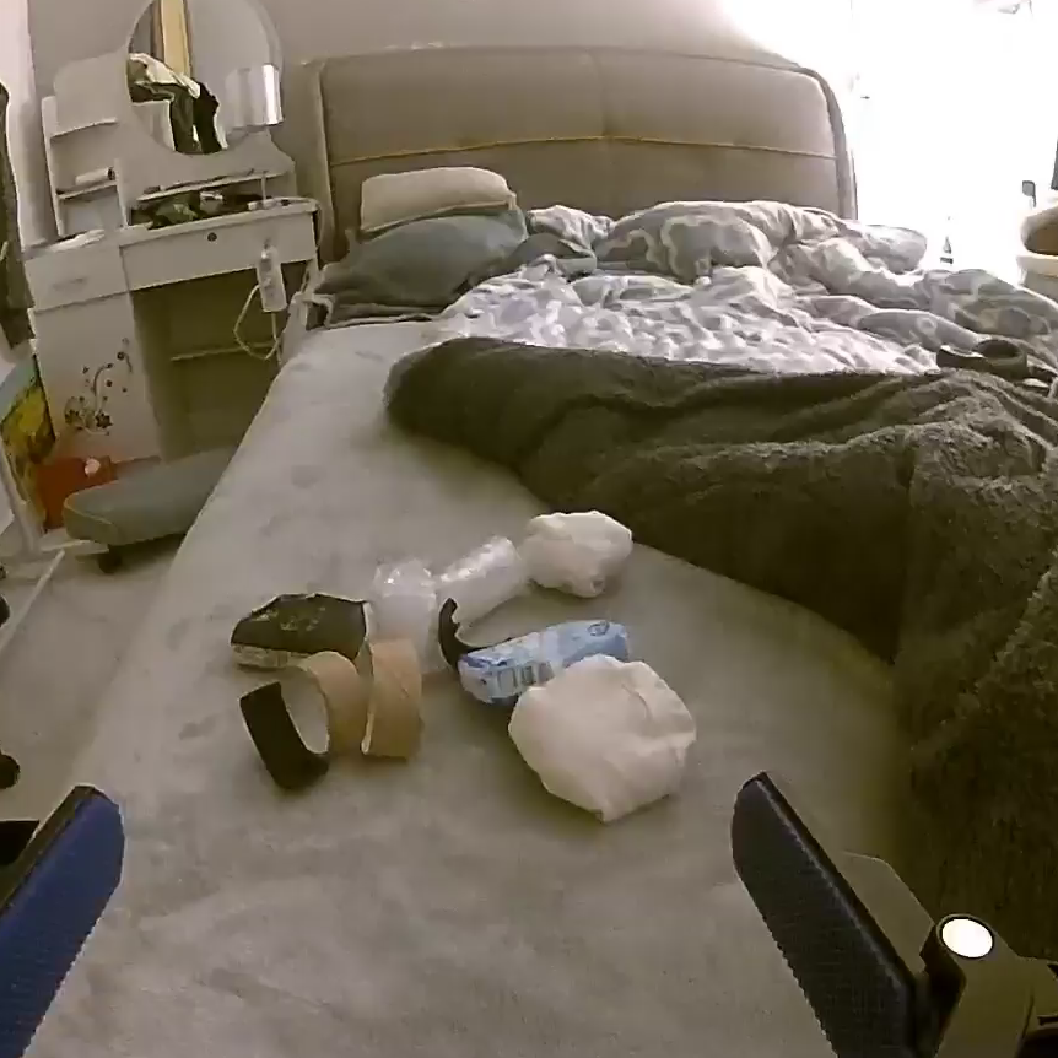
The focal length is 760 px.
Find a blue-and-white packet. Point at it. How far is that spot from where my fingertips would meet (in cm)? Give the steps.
Where the fingertips would meet: pixel (432, 774), depth ≈ 12.9 cm
Blue-and-white packet: pixel (545, 658), depth ≈ 33.6 cm
Ahead = object depth − fingertip depth = 33.6 − 12.9 = 20.7 cm
Right of the fingertips ≈ 5.3 cm
Down from the fingertips ≈ 0.5 cm
Total distance = √(ahead² + right² + down²) = √(20.7² + 5.3² + 0.5²) = 21.4 cm
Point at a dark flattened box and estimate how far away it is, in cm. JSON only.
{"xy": [298, 629], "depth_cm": 39.8}
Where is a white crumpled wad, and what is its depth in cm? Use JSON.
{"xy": [604, 738], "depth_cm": 28.9}
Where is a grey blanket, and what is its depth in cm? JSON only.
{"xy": [1043, 599], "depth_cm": 18.8}
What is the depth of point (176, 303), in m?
1.815
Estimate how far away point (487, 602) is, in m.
0.422
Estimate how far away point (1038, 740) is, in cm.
16.5
